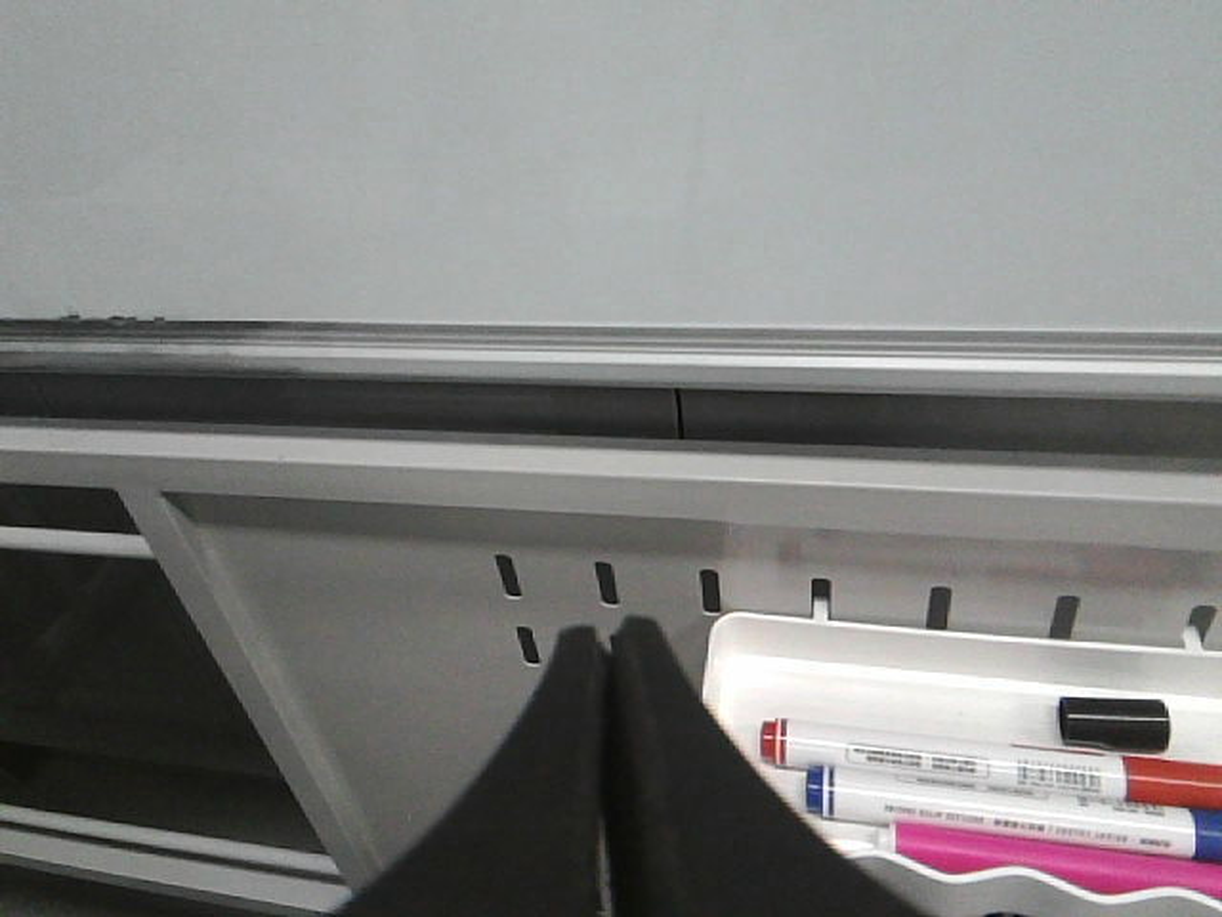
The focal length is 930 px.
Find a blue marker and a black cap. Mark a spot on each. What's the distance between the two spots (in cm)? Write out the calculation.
Blue marker: pixel (1012, 809), depth ≈ 29.1 cm
Black cap: pixel (1112, 723), depth ≈ 30.8 cm
Gap across the image ≈ 4.5 cm
Depth gap = 30.8 - 29.1 = 1.7 cm
Total distance = √(gap across the image² + depth gap²) = √(4.5² + 1.7²) = 4.8 cm
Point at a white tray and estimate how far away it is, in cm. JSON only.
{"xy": [898, 660], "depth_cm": 33.3}
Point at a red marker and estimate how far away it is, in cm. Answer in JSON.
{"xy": [993, 763], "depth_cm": 30.2}
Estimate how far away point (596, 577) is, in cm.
35.3
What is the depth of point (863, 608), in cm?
33.9
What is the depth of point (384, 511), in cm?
35.3
